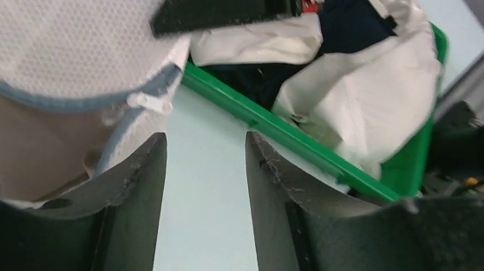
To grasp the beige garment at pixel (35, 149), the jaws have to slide left.
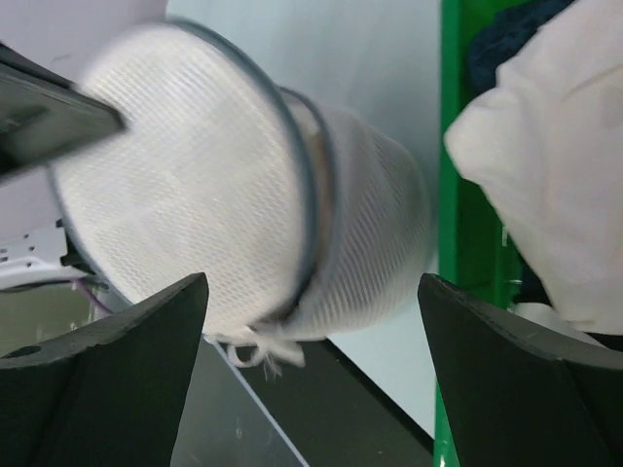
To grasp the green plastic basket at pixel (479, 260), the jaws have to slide right.
